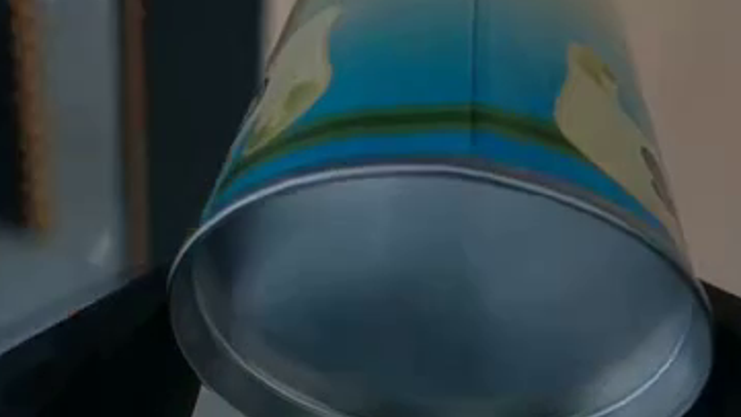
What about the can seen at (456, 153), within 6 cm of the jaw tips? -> yes
